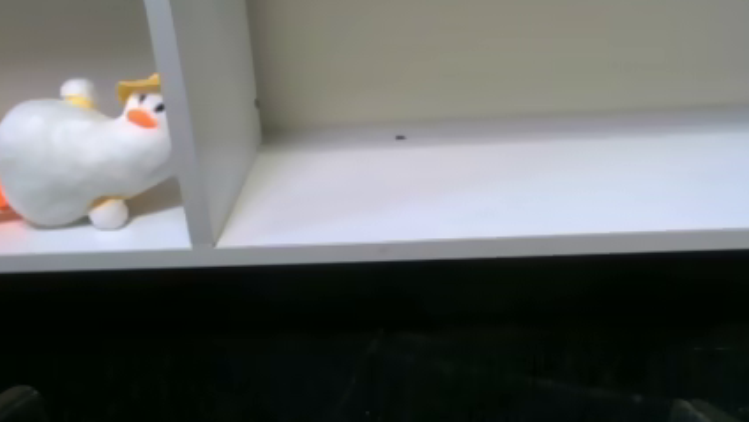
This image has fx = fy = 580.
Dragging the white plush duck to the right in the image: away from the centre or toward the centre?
Toward the centre
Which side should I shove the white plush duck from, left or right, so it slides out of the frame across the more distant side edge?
Left
